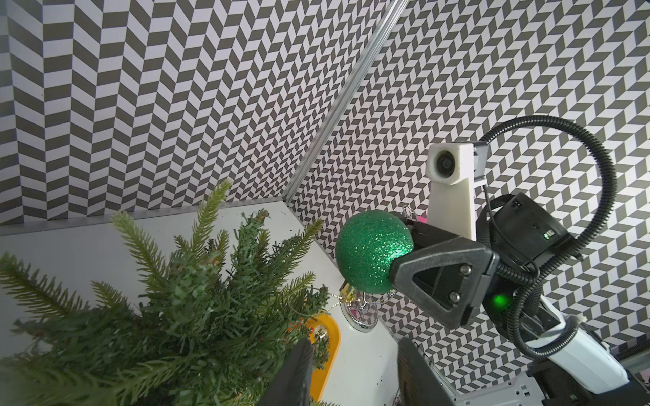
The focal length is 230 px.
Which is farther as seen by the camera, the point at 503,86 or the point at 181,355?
the point at 503,86

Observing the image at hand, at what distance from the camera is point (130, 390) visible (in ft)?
0.382

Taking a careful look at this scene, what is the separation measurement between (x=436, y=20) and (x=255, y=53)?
48.3 cm

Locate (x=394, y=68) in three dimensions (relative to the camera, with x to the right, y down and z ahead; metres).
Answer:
(0.158, -0.408, 0.672)

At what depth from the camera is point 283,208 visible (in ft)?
2.990

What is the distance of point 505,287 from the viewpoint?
0.249 meters

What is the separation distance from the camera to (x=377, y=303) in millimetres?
834

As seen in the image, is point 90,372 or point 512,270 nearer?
point 90,372

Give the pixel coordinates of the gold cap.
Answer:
[346,292]

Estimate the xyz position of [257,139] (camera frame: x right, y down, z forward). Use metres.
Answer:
(-0.228, -0.194, 0.623)

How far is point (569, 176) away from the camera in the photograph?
527 millimetres

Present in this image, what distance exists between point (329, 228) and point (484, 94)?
608 millimetres

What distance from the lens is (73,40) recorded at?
0.958 ft

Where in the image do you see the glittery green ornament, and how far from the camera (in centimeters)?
[372, 253], 14.6 centimeters

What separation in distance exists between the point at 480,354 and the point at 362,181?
0.622 meters

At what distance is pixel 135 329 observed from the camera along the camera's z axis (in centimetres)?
13.6

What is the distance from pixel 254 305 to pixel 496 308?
25.6cm

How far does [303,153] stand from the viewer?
0.830m

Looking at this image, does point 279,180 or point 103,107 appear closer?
point 103,107
